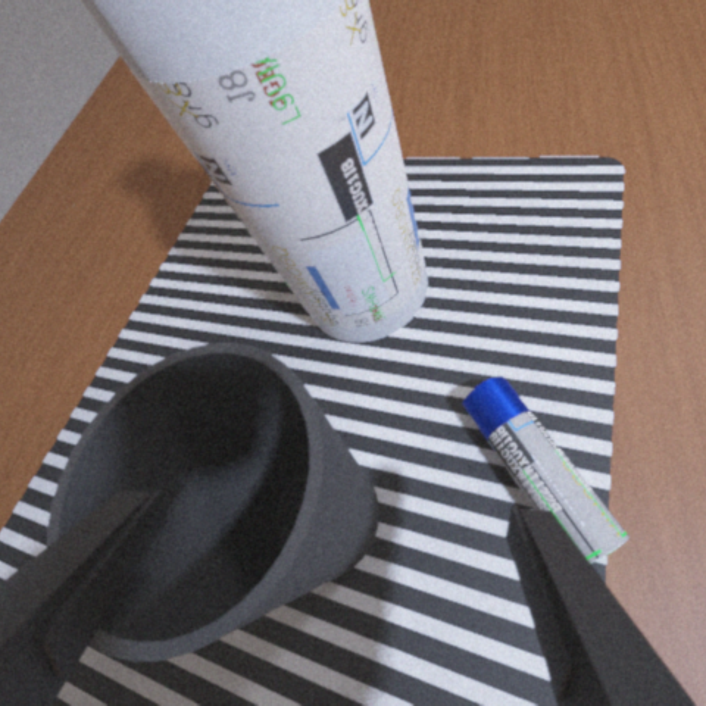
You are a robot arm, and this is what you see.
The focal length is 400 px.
Query: Based on the hand-eye camera, up or down to aim at the bottle seen at 290,141?
(A) up
(B) down
Result: (A) up
Query: Based on the hand-eye camera, up or down to aim at the surface at 96,655?
(A) down
(B) up
Result: (A) down
Query: The distance from the gripper fingertips to the battery seen at 543,468 is what?
(A) 44.6 cm
(B) 8.6 cm
(C) 14.9 cm
(D) 25.8 cm
Result: (B) 8.6 cm
Query: In which lateral direction, left or right, does the bottle seen at 290,141 sit relative to the gripper?
(A) right
(B) left
Result: (B) left
